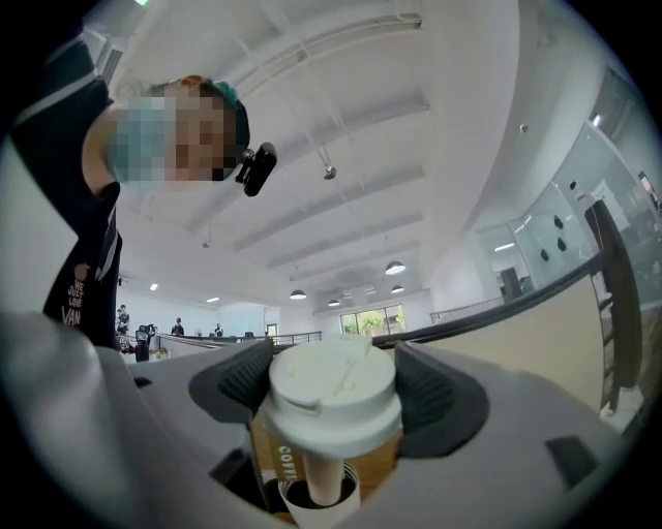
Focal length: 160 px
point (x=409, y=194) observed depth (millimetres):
3168
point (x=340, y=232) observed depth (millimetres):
4238
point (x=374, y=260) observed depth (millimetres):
5278
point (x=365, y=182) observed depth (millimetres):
2963
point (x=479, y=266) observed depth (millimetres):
2213
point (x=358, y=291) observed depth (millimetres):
6144
